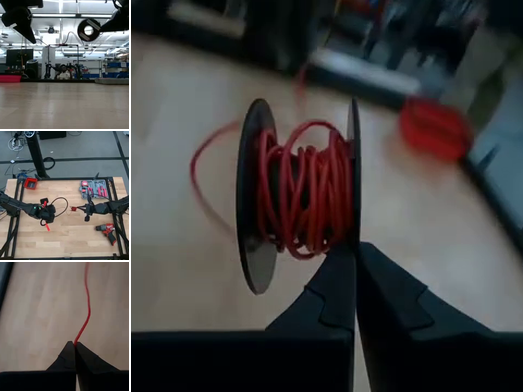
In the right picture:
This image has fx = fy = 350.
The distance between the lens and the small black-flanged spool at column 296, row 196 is 10.9 centimetres.
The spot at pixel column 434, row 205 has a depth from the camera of 48.3 centimetres.
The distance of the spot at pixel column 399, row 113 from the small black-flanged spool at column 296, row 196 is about 58.6 centimetres.
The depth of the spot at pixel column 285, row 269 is 31.1 centimetres.
